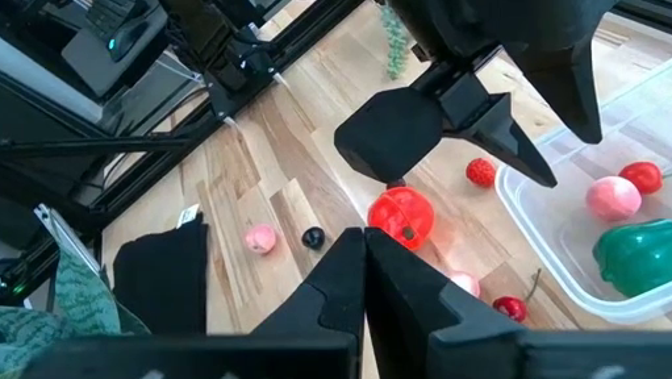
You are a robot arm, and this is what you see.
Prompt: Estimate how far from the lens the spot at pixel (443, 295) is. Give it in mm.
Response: Estimated at 70 mm.

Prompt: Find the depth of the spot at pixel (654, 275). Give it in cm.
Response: The spot at pixel (654, 275) sits about 26.4 cm away.

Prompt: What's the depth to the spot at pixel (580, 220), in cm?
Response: It's roughly 34.1 cm from the lens.

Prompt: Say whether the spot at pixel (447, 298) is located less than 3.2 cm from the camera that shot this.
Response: no

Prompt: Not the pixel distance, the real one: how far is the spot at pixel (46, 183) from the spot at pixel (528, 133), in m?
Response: I get 0.715 m.

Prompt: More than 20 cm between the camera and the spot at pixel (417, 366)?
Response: no

